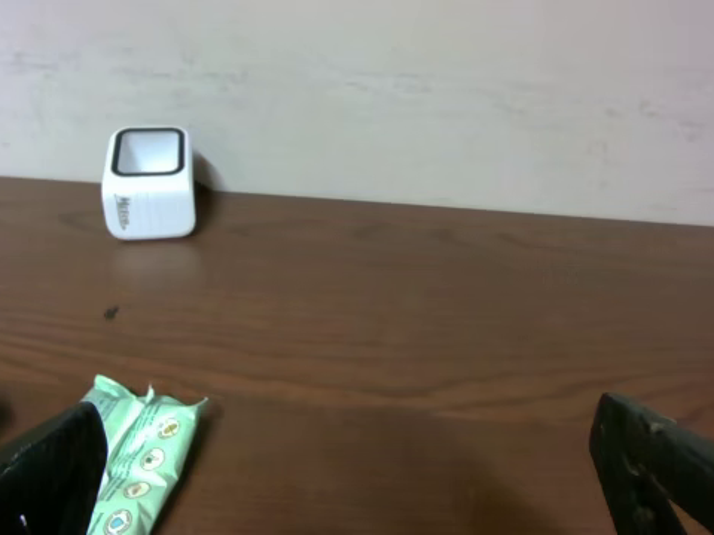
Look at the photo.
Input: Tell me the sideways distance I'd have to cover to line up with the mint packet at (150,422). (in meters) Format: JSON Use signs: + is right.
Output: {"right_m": -0.106}
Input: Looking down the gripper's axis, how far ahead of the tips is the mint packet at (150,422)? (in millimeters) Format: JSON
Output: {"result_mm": 135}
